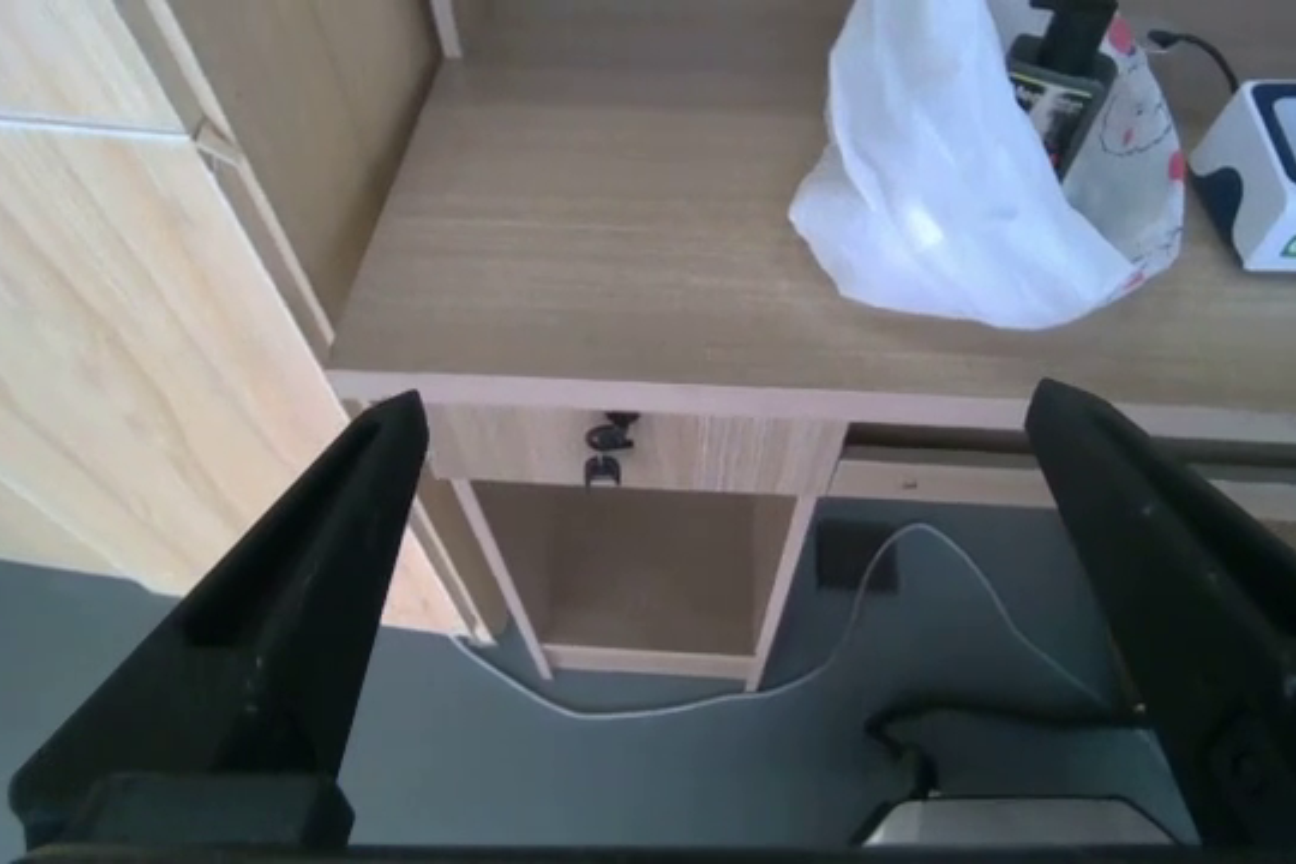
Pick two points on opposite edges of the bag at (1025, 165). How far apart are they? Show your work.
Real size ~ 21.3 cm
Edges: (829, 134), (1182, 191)
Size in the image = sqrt((1182 - 829)**2 + (191 - 134)**2) = 358 px
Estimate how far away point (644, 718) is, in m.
1.042
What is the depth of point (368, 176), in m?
0.562
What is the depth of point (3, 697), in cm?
108.6
